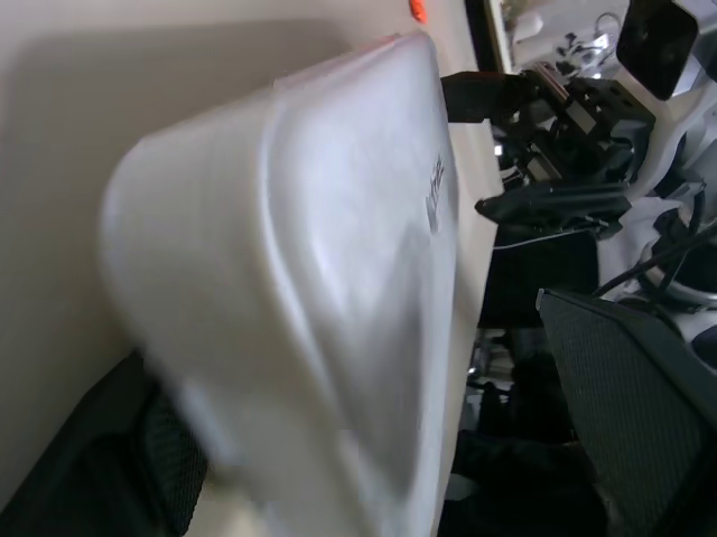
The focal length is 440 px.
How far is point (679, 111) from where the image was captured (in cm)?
19.6

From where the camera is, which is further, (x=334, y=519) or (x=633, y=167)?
(x=633, y=167)

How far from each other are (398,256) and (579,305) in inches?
1.45

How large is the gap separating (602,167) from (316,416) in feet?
0.623

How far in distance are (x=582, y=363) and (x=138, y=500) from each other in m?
0.077

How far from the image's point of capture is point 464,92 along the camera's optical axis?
9.00 inches

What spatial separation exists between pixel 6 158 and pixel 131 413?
0.142ft

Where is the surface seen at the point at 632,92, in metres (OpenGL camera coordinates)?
(0.134, 0.087, -0.213)

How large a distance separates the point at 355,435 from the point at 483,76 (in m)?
0.216

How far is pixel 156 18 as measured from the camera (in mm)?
91

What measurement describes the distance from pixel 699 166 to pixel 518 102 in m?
0.099

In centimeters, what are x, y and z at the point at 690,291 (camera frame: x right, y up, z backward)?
(24.4, -1.6, -32.1)

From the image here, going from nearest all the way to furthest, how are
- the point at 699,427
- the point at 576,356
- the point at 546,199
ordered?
the point at 699,427, the point at 576,356, the point at 546,199

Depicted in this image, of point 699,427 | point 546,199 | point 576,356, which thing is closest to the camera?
point 699,427

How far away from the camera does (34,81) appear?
7.0cm

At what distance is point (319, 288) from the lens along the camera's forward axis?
6.1cm

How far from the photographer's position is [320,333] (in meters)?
0.061

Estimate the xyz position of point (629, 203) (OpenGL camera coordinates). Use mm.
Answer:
(129, 32, -210)

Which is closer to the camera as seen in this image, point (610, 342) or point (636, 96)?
point (610, 342)

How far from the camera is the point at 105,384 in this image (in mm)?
64

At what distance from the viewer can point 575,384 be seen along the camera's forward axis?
0.280 feet

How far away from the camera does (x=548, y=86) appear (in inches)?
8.83

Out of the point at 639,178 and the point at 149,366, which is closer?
the point at 149,366
